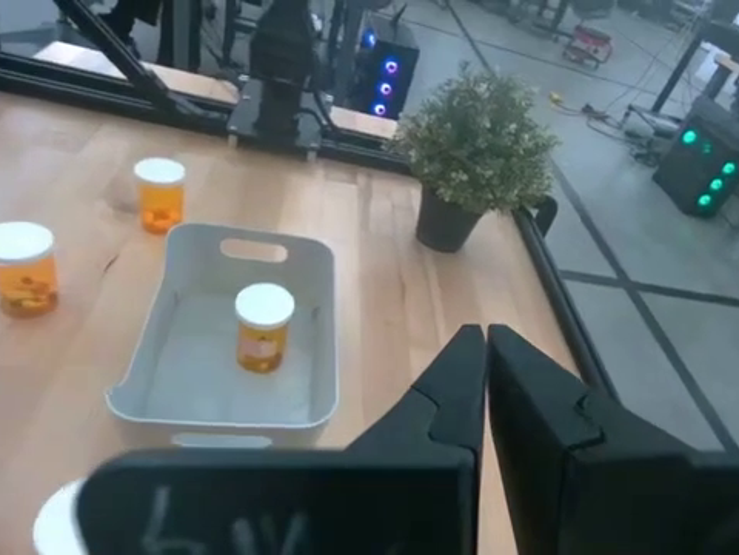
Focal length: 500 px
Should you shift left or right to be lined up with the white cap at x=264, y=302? left
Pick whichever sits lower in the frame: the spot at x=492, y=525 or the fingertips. the spot at x=492, y=525
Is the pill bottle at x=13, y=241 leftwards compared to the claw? yes
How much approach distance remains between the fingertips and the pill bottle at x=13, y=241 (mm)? 257 mm
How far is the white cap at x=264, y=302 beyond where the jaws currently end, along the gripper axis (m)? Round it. 0.27 m
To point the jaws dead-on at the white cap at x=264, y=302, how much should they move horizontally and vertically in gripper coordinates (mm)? left by 144 mm / down by 104 mm
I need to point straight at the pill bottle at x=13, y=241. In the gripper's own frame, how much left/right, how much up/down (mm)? left by 323 mm / down by 50 mm
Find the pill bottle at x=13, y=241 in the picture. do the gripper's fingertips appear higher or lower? lower
